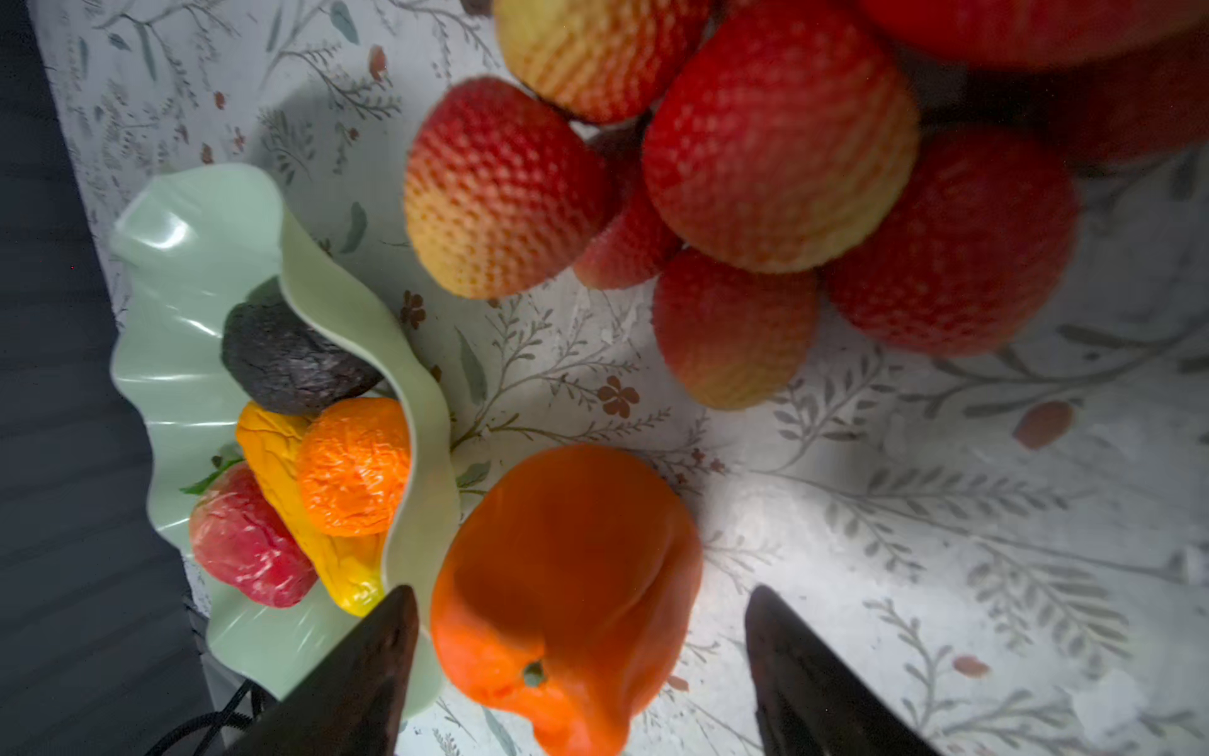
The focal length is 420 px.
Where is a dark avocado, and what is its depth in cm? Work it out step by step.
Location: (296, 373)
Edge pixels: (231, 309), (334, 402)
Size in pixels = √((334 - 231)² + (402 - 309)²) = 139 px
Real size ≈ 5.7 cm
Depth = focal length × real size / size in pixels = 420 × 5.7 / 139 = 17.2 cm
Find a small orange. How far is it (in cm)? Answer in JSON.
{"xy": [354, 455], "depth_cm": 15.5}
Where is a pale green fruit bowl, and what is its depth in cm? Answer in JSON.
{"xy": [199, 258], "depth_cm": 18.4}
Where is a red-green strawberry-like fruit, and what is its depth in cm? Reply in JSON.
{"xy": [959, 269], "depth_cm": 6.5}
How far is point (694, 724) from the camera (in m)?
0.153
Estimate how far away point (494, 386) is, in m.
0.172
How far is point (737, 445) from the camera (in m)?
0.126
